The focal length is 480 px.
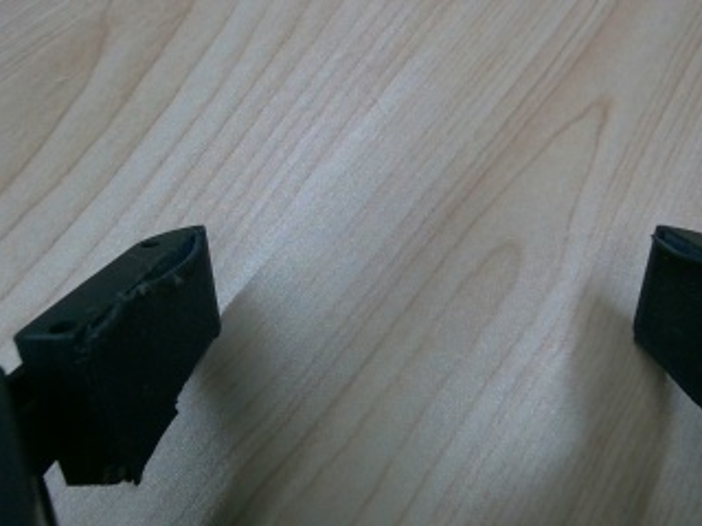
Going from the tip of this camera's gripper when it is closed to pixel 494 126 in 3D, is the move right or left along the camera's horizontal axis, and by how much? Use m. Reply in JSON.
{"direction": "right", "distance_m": 0.021}

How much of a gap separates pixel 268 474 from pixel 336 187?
62 mm

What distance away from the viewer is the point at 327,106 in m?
0.12

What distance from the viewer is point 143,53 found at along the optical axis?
13.3 cm

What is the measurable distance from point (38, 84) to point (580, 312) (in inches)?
5.74

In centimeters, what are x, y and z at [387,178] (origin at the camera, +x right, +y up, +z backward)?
(0.9, 2.0, -11.2)

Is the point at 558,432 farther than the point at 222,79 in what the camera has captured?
No

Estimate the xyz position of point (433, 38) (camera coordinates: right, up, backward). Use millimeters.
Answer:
(23, 62, -128)

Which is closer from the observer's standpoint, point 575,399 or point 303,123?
point 575,399

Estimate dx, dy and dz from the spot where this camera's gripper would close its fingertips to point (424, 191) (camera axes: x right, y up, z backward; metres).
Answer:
(0.003, 0.012, -0.003)

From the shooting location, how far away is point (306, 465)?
0.09 metres

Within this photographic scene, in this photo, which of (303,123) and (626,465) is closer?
(626,465)

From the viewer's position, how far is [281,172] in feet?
0.38

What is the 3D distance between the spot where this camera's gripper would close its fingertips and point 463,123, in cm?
3.5

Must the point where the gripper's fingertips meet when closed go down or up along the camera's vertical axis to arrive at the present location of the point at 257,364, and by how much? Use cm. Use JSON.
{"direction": "down", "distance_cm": 2.5}

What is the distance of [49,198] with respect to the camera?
0.383ft

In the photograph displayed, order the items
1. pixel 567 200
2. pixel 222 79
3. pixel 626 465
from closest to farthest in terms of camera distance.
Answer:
pixel 626 465, pixel 567 200, pixel 222 79

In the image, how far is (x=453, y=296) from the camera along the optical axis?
0.326 feet

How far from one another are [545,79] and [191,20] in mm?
99

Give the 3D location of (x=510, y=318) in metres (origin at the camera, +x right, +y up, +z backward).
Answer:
(0.033, -0.012, -0.096)

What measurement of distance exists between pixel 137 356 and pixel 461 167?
0.261 ft

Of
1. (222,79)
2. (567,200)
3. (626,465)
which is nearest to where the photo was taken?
(626,465)

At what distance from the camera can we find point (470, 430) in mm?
89

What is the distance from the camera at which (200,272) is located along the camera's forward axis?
0.275 feet

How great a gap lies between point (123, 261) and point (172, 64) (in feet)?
0.26

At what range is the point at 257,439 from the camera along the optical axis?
9.2 centimetres

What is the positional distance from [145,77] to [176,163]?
0.03 metres
